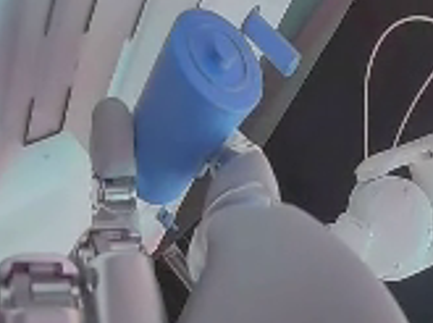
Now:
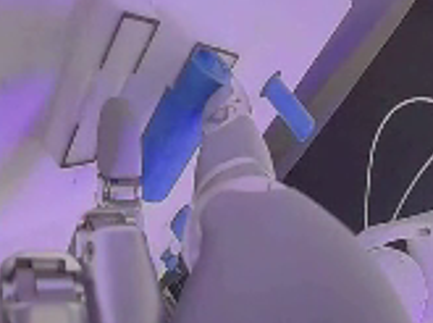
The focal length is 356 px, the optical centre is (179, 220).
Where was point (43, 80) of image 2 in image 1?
out of view
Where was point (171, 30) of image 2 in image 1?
out of view
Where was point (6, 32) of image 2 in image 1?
out of view
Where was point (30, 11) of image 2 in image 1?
out of view
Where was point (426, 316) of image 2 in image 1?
out of view
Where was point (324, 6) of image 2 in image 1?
out of view
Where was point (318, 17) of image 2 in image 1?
out of view
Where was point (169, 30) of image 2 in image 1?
out of view
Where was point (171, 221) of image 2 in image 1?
hidden
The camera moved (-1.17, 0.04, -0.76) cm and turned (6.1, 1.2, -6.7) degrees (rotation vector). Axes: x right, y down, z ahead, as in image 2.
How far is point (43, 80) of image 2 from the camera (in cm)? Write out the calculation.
Same point in image 1: out of view, so can't triangulate
Estimated depth ≈ 11.1 cm
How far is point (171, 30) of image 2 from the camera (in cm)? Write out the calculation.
Same point in image 1: out of view, so can't triangulate
Estimated depth ≈ 12.4 cm
